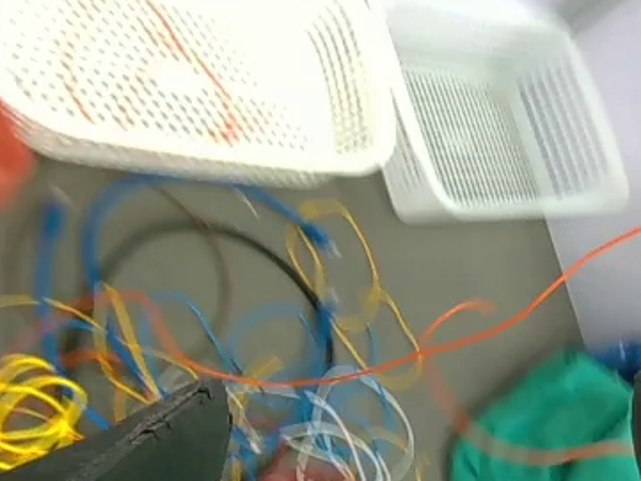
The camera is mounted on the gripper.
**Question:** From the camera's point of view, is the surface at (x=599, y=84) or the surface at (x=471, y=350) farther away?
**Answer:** The surface at (x=599, y=84).

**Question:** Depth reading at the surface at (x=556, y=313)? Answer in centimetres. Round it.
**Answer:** 84 centimetres.

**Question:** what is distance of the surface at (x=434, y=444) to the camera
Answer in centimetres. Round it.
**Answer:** 66 centimetres.

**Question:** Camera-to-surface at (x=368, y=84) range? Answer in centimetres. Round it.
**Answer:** 70 centimetres.

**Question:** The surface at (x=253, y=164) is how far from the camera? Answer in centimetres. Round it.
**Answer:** 58 centimetres.

